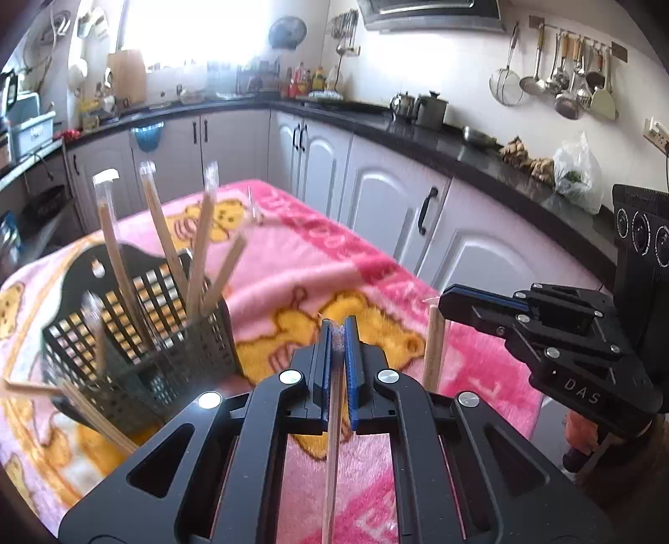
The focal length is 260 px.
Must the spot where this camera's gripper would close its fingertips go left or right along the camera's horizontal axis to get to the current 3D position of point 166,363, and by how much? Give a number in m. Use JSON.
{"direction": "left", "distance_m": 0.131}

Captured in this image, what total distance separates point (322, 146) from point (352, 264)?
2.308 ft

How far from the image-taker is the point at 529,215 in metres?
0.350

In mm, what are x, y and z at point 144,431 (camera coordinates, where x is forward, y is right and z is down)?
(164, -189, 164)

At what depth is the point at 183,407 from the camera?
201 mm

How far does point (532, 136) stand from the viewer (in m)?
0.657

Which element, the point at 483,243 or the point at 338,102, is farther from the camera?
the point at 338,102

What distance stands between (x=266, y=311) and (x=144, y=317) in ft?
0.518

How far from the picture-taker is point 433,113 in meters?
0.899

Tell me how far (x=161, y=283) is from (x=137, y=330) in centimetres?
5.3

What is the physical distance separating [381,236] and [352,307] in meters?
0.458

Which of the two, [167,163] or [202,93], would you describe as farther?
[202,93]

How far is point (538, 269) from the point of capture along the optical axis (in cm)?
36.7

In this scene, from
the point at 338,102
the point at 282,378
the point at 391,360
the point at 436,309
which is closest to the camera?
the point at 282,378

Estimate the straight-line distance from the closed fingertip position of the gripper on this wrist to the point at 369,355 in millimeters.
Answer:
39

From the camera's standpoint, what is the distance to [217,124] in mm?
1151

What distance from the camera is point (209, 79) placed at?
1.302 metres

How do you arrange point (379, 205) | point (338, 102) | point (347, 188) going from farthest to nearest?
point (338, 102), point (347, 188), point (379, 205)

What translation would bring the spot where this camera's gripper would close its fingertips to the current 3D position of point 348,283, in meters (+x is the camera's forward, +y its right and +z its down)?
(0.245, 0.021, -0.010)

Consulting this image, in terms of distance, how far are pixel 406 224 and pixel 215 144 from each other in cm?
116.8

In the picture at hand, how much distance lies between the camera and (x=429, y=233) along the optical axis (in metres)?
0.595

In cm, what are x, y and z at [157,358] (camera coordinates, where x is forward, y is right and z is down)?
(15.1, -13.2, 6.9)

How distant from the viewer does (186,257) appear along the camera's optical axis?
0.206 meters

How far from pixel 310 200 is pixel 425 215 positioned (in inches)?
25.94

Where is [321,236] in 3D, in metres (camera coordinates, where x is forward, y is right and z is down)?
(0.471, -0.023, -0.055)

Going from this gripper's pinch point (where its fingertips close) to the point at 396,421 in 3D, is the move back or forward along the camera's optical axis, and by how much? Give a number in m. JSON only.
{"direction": "back", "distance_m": 0.065}

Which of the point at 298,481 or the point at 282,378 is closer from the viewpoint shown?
the point at 282,378
